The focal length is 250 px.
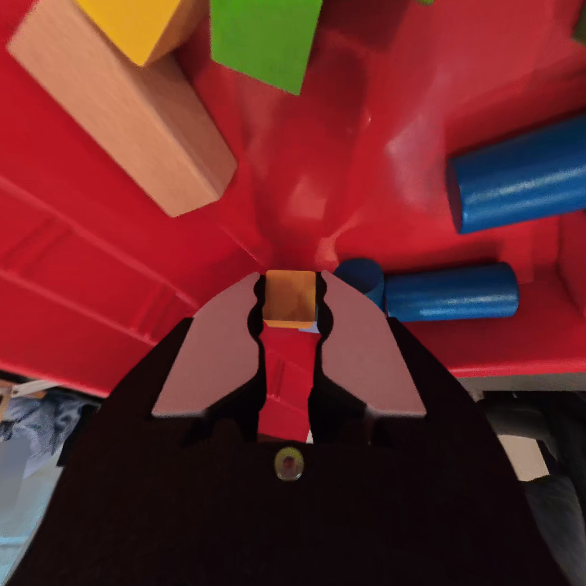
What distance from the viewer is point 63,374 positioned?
0.087m

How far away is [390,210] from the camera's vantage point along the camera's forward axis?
123 mm

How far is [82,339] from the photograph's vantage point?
9.2 cm

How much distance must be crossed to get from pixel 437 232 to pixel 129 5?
0.455ft

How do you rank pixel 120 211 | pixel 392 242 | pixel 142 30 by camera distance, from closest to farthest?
pixel 142 30
pixel 120 211
pixel 392 242

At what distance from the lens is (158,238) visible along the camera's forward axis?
0.386 feet

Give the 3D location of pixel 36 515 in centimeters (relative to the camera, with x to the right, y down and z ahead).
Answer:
(-312.2, 271.7, 299.6)

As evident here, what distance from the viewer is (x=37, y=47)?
6.7 centimetres

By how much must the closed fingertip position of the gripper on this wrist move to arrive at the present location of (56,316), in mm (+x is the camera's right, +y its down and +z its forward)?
(-83, 18, -56)

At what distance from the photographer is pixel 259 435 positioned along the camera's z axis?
154 mm

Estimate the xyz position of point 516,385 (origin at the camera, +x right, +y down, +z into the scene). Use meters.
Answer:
(0.244, 0.101, 0.269)

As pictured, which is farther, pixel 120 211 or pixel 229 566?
pixel 120 211

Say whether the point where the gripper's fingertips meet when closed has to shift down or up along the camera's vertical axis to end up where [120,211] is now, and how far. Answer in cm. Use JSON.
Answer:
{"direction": "up", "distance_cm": 2.6}

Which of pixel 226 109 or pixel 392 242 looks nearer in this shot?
pixel 226 109

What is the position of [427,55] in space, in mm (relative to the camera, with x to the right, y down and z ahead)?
(42, -74, 77)

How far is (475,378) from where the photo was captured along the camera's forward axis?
27.5 centimetres

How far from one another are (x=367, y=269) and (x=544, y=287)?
0.323 feet

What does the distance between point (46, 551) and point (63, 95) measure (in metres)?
0.114

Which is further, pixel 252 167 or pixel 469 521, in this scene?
pixel 252 167

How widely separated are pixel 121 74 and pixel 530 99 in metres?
0.127

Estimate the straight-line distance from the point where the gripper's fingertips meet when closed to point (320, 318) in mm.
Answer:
47

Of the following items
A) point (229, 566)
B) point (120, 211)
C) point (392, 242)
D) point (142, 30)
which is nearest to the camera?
point (229, 566)

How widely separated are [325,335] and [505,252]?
0.111m

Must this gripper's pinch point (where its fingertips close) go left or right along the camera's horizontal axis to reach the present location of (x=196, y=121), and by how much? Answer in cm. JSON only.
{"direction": "left", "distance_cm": 3.4}

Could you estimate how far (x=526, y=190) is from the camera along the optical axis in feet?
0.261

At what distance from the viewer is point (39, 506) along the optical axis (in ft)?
9.750
